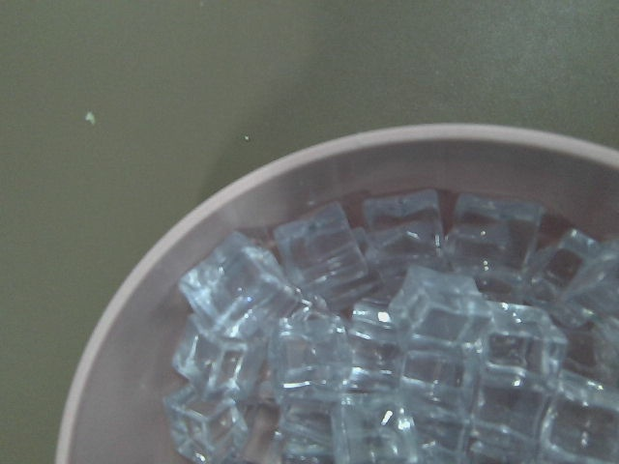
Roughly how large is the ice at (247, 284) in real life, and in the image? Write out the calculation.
Actual span ≈ 3.0 cm
Edges: (206, 321), (276, 260)
Apparent span = √((276 − 206)² + (321 − 260)²) = 93 px
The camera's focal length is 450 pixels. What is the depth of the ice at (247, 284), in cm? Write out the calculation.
Distance = focal length × actual span ÷ apparent span = 450 × 3.0 ÷ 93 = 14.5 cm
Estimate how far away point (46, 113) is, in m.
0.23
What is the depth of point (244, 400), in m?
0.16
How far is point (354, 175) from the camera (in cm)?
14.5
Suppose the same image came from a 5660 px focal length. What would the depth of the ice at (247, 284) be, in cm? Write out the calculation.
Distance = focal length × actual span ÷ apparent span = 5660 × 3.0 ÷ 93 = 182.6 cm
